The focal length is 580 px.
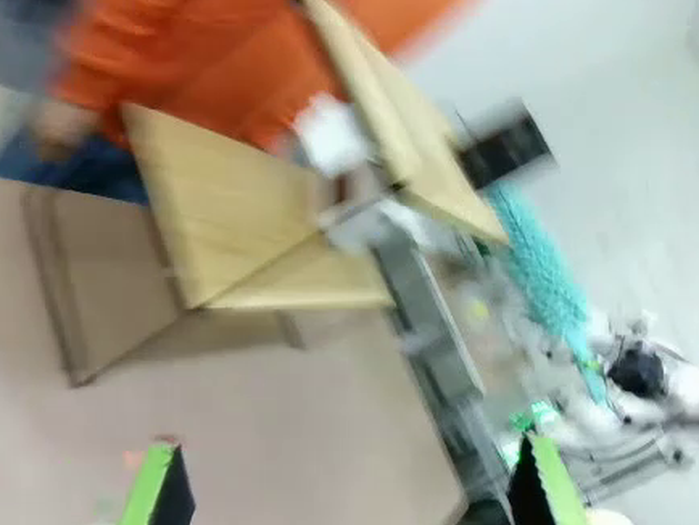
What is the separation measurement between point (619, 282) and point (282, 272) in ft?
11.56

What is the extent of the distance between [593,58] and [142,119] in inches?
146.12

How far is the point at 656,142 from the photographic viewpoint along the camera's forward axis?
3.52 metres

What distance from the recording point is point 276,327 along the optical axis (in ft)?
2.75

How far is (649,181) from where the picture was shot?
11.549 ft

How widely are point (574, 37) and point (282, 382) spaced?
3.23m

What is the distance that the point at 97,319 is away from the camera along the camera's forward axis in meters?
0.55

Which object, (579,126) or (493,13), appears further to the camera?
(579,126)

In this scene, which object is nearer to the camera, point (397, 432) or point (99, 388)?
point (99, 388)

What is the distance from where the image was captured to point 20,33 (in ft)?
6.36

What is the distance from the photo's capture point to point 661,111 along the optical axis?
11.518 ft

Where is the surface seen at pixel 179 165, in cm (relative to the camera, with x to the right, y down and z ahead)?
(-15.2, -9.0, 50.4)

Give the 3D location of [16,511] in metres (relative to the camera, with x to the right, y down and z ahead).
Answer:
(-0.258, 0.187, 0.368)

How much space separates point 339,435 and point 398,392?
0.29 m

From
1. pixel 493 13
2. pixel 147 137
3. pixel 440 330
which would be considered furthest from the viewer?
pixel 493 13

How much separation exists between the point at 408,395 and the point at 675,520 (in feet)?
10.47

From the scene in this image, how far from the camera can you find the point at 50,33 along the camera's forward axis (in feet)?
6.83

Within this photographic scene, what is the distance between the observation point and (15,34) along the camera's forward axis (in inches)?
75.42

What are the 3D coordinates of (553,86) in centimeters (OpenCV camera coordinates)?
(138.0, -121.8, 368.4)

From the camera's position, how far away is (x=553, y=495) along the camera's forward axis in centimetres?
11.3

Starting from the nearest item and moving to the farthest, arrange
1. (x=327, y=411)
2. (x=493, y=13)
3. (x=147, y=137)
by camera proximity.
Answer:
(x=147, y=137) → (x=327, y=411) → (x=493, y=13)

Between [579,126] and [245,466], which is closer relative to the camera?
[245,466]

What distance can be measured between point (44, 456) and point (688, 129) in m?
4.06
